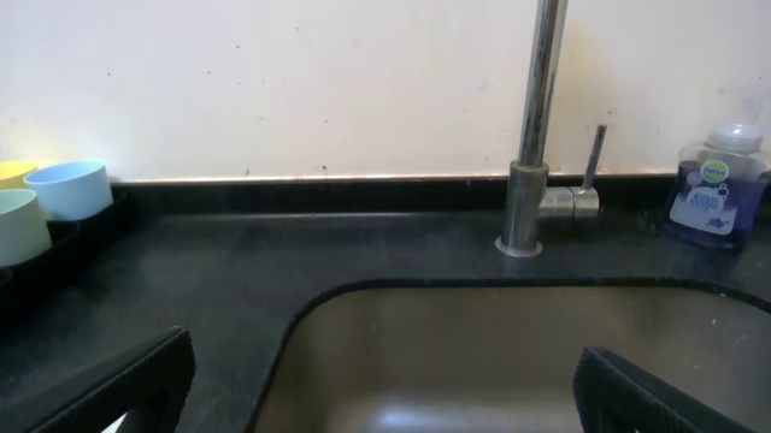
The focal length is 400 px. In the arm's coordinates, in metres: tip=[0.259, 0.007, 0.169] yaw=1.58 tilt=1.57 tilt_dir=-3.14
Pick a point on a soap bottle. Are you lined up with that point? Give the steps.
Soap bottle: pixel (717, 181)
Spot straight below the gripper: below the image
Offset right in the image ~ 0.317 m
Offset up in the image ~ 0.291 m
Image right, in the arm's axes = (cos(yaw), sin(yaw)) = (cos(1.58), sin(1.58)) = (-0.009, 1.000)
Image up, in the arm's axes = (-sin(yaw), cos(yaw)) = (-1.000, -0.009)
Move = offset right * image right + offset up * image up = 0.317 * (-0.009, 1.000) + 0.291 * (-1.000, -0.009) = (-0.294, 0.314) m
Goal = tip + move = (0.259, 0.007) + (-0.294, 0.314) = (-0.035, 0.321) m
Length of the move = sqrt((-0.294)**2 + 0.314**2) = 0.430 m
Lined up (within 0.02 m)? 0.430 >= 0.02, so no
